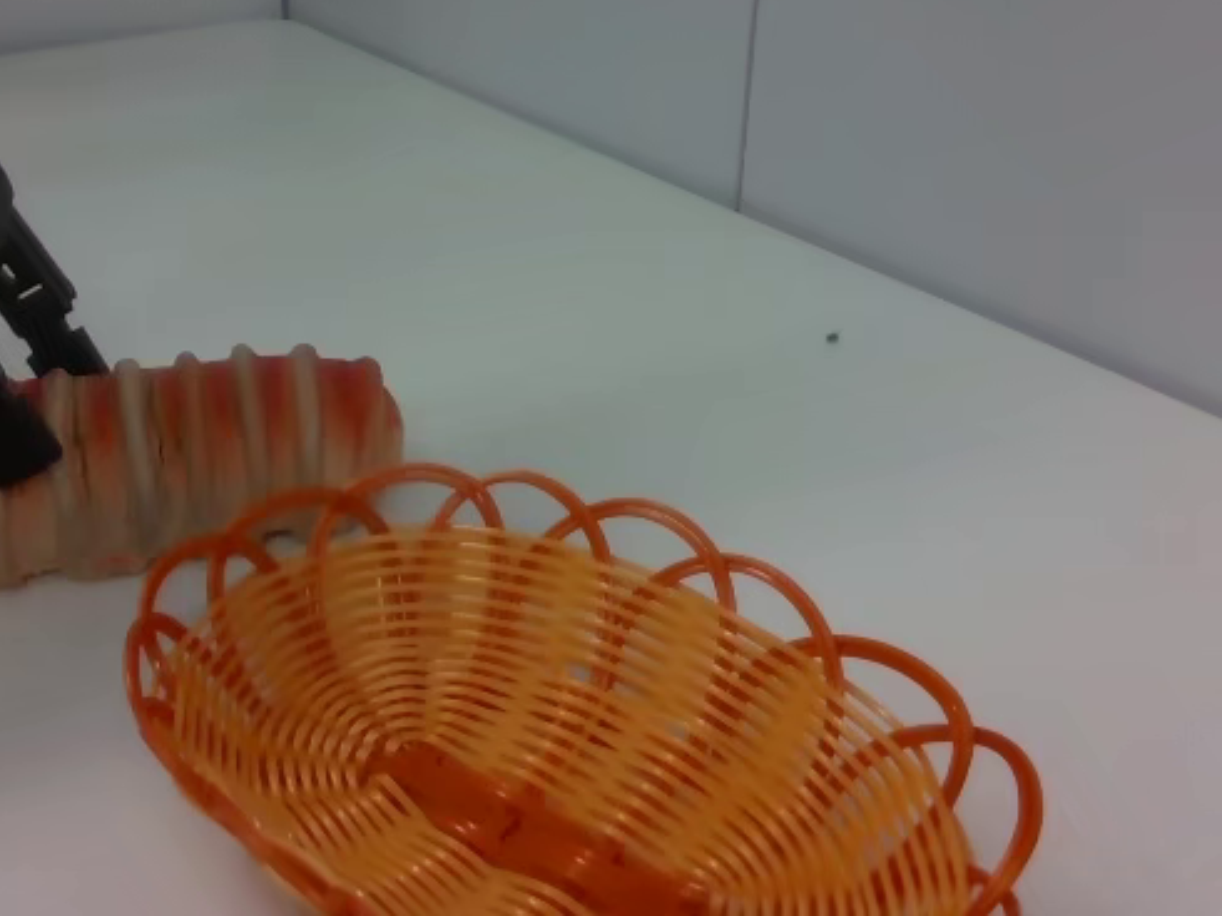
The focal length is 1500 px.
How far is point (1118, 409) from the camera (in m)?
0.472
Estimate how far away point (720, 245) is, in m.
0.603
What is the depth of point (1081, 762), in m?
0.325
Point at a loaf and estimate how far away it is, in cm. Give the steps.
Location: (202, 446)
Edges: (112, 372), (136, 570)
Apparent span = √((136 - 112)² + (570 - 372)²) = 199 px
Actual span ≈ 5.4 cm
Distance from the camera = focal length × actual span / apparent span = 1500 × 5.4 / 199 = 40.7 cm
